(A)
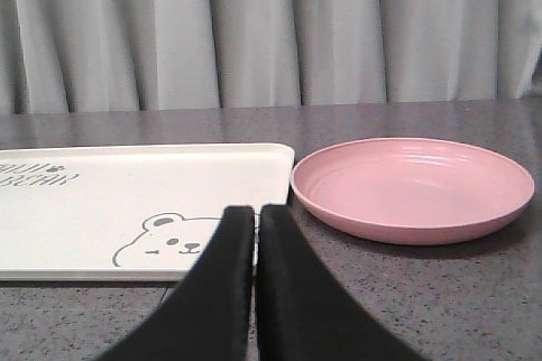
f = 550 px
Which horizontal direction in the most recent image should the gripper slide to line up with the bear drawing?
left

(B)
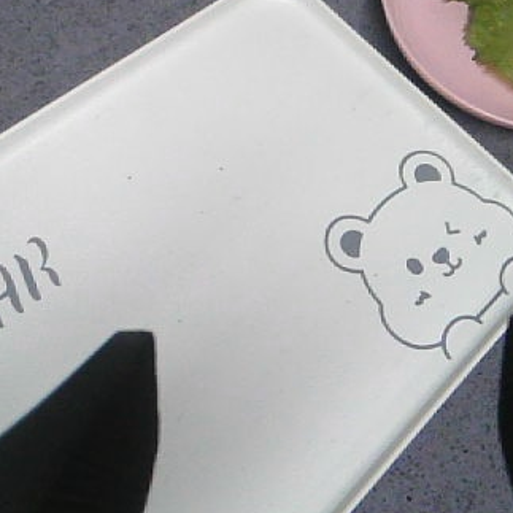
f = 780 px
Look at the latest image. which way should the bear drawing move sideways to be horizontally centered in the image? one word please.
left

